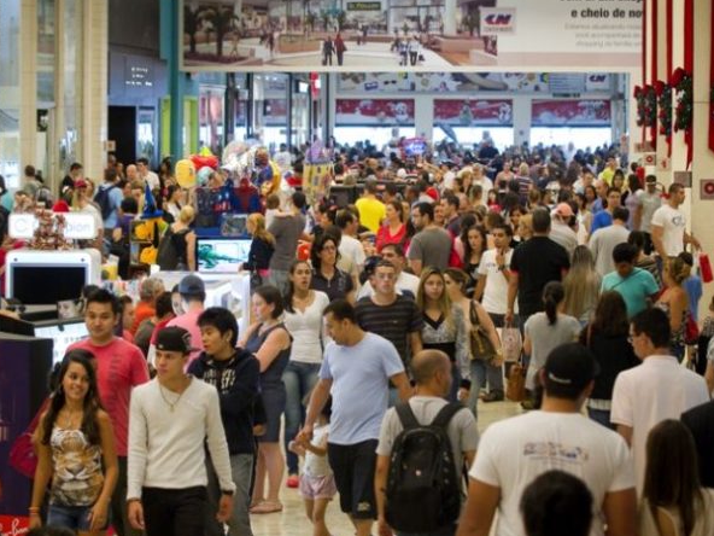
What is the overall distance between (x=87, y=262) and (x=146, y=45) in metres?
24.9

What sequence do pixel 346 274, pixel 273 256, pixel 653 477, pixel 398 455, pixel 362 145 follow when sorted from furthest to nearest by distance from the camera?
1. pixel 362 145
2. pixel 273 256
3. pixel 346 274
4. pixel 398 455
5. pixel 653 477

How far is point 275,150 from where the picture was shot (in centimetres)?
4820

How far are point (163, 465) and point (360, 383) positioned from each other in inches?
58.9

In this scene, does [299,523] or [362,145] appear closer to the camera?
[299,523]

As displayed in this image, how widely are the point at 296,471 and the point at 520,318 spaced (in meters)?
2.86

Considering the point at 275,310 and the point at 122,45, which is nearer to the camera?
the point at 275,310

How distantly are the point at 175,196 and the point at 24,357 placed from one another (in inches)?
549

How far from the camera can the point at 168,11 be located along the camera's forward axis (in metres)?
39.1

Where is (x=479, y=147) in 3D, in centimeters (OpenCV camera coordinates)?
(394, -386, 5843)

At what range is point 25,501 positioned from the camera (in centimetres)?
943

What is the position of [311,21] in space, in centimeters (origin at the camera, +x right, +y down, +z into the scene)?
(-99, -539, 3964)

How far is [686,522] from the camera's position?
562 centimetres

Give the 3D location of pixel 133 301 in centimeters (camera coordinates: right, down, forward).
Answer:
(-147, 22, 1195)

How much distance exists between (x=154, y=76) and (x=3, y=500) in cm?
2906

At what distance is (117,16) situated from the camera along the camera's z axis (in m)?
35.3

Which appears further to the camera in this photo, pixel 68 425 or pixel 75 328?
pixel 75 328

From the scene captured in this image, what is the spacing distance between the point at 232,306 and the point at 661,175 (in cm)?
1519

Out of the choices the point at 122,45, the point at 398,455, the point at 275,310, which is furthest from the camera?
the point at 122,45

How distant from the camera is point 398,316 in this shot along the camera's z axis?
403 inches

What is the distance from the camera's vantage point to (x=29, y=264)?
13.1 metres

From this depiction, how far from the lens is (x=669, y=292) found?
457 inches

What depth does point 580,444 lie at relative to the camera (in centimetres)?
568
